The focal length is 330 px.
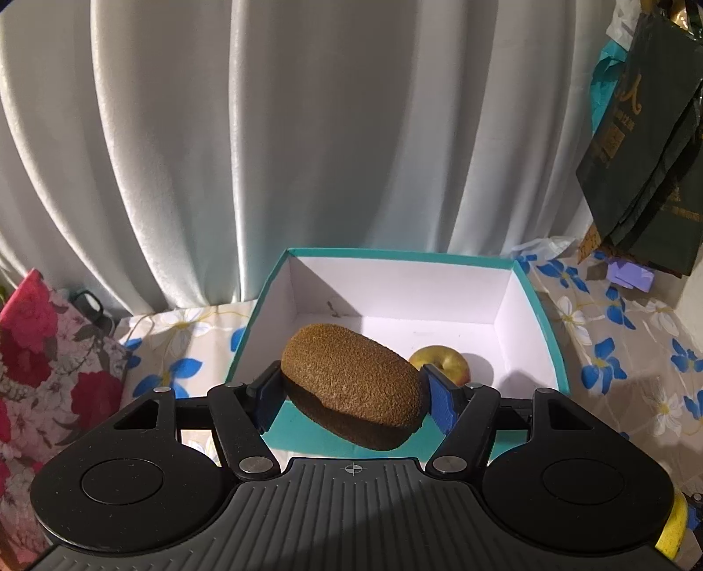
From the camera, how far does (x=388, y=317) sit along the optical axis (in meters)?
0.445

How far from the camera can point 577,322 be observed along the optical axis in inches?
16.65

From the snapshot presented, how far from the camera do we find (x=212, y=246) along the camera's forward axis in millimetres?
413

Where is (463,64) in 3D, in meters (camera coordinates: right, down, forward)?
(0.147, -0.294, 0.338)

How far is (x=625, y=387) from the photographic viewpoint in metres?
0.321

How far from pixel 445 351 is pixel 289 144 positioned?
290 millimetres

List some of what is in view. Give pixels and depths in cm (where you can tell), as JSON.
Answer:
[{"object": "red floral cushion", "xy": [48, 374]}, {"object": "brown kiwi", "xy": [352, 378], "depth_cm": 12.0}, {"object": "teal box", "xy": [545, 334], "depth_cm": 28.1}, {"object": "yellow apple", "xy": [442, 363]}, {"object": "white curtain", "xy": [308, 132], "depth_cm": 35.5}]

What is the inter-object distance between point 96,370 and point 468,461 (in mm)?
425

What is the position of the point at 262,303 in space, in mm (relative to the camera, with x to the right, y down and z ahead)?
(-92, 15, 332)

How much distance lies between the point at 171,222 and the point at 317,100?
0.752 feet

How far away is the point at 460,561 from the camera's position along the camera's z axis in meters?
0.036

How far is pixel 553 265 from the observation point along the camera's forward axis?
538 millimetres

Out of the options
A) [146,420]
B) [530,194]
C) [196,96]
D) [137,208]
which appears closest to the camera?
[146,420]

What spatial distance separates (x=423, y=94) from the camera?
36.5 centimetres

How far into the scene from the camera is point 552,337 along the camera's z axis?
0.880 ft

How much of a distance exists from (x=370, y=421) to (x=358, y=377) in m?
0.017

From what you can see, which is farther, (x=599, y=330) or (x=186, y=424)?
(x=599, y=330)

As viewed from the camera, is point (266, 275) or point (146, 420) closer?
point (146, 420)
